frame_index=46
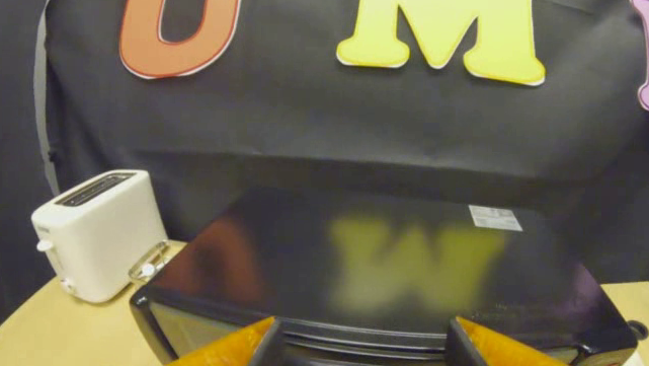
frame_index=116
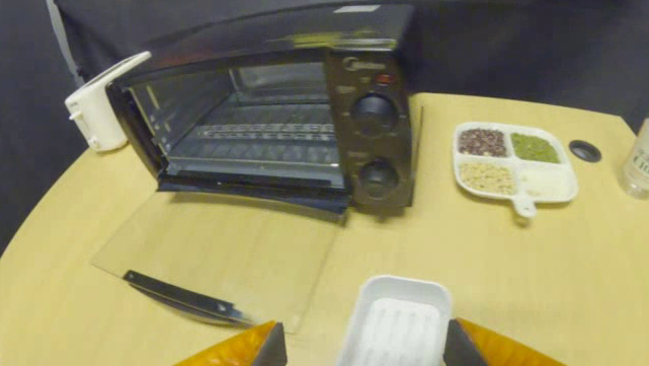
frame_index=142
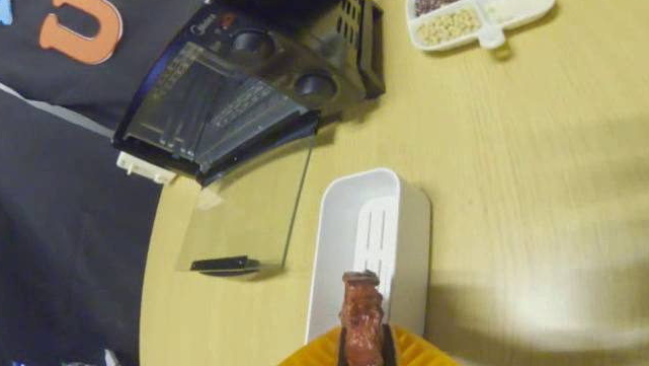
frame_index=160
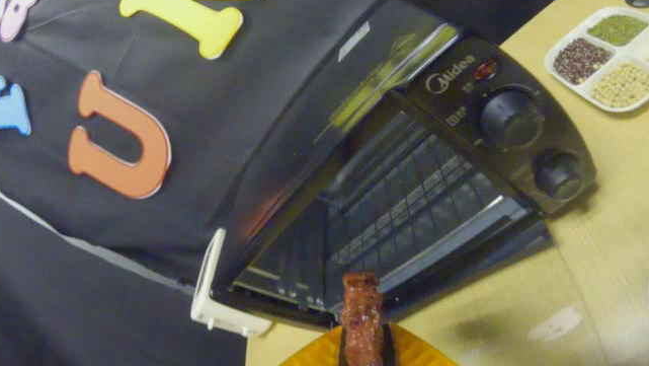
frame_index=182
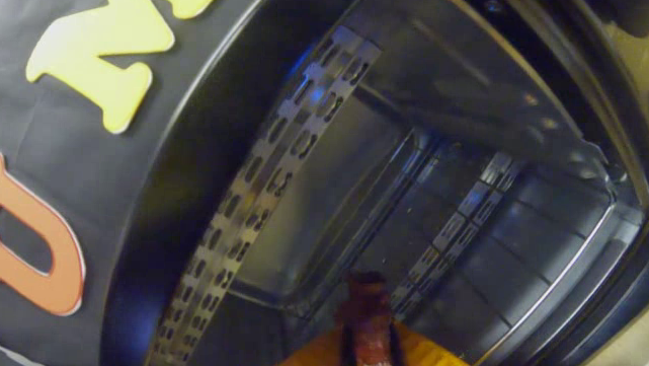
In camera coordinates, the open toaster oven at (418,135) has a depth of 0.279 m.
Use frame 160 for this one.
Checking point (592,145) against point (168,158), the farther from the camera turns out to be point (168,158).
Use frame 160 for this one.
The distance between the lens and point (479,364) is 0.213 m.
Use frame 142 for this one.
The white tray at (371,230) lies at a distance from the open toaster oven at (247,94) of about 0.354 m.
